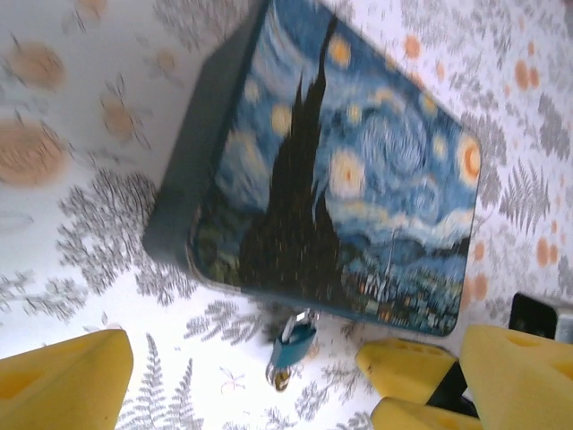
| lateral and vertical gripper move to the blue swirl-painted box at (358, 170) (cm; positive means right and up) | (3.0, 2.0) |
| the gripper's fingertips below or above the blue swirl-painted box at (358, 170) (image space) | below |
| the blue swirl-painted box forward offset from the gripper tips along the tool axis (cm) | 8.4 |
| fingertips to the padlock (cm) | 10.7 |
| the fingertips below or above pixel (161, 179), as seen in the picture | below |
